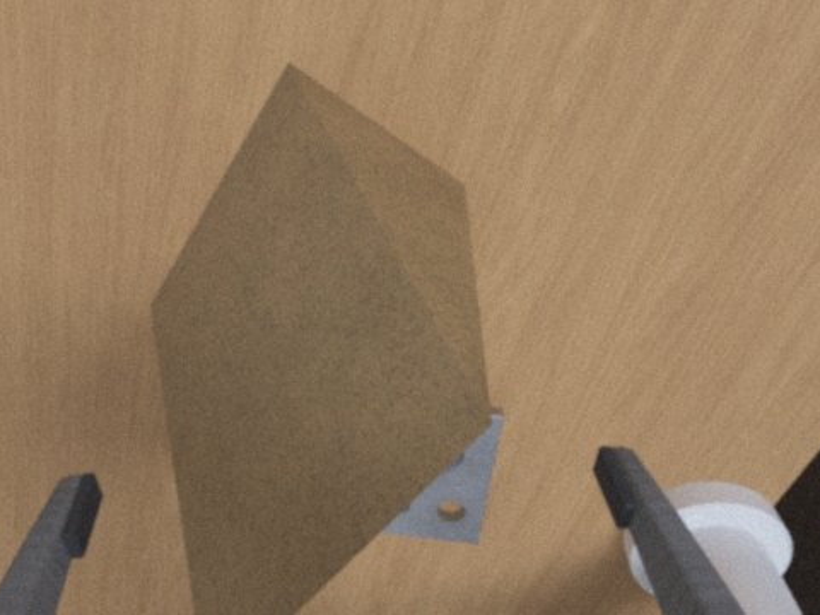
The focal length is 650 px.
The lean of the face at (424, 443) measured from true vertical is 29°.
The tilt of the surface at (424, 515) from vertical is 90°.
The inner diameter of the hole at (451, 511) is 2 centimetres.
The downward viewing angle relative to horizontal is 61°.
